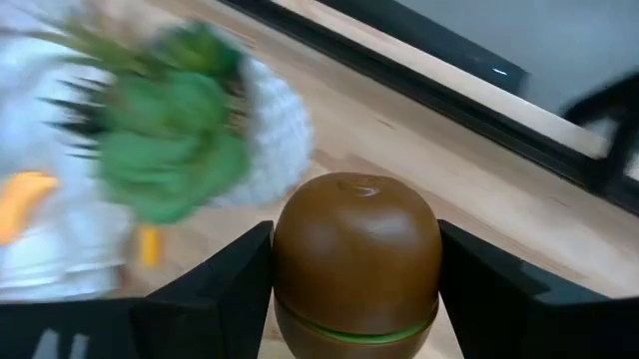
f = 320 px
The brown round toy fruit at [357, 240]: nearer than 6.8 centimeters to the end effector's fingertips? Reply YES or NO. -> YES.
